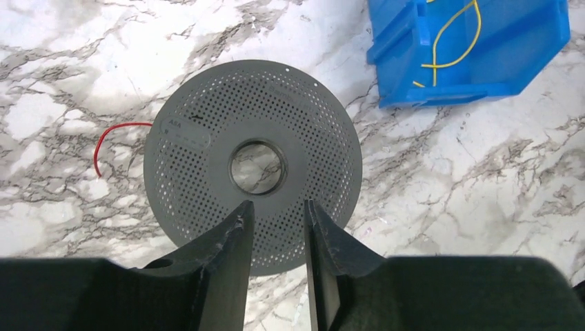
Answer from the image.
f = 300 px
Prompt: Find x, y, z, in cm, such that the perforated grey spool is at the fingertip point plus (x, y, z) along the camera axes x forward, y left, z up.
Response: (12.3, 3.1, 8.2)

